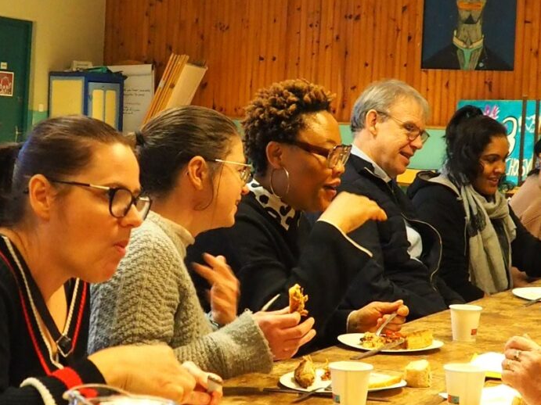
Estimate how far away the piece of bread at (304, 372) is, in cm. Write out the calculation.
Edge pixels: (304, 357), (304, 388)
Actual size ≈ 6.8 cm
Size in pixels = 388 - 357 = 31 px
Focal length ≈ 1140 px
Depth = focal length × actual size / size in pixels = 1140 × 6.8 / 31 = 250.1 cm
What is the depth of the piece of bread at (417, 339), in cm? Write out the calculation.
Edge pixels: (402, 342), (433, 340)
Actual size ≈ 8.3 cm
Size in pixels = √((433 - 402)² + (342 - 340)²) = 31 px
Depth = focal length × actual size / size in pixels = 1140 × 8.3 / 31 = 305.2 cm
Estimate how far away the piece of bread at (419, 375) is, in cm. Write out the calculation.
Edge pixels: (418, 360), (418, 388)
Actual size ≈ 6.3 cm
Size in pixels = 388 - 360 = 28 px
Depth = focal length × actual size / size in pixels = 1140 × 6.3 / 28 = 256.5 cm
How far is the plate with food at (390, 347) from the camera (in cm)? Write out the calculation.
Edge pixels: (338, 342), (443, 343)
Actual size ≈ 27.9 cm
Size in pixels = √((443 - 338)² + (343 - 342)²) = 105 px
Depth = focal length × actual size / size in pixels = 1140 × 27.9 / 105 = 302.9 cm
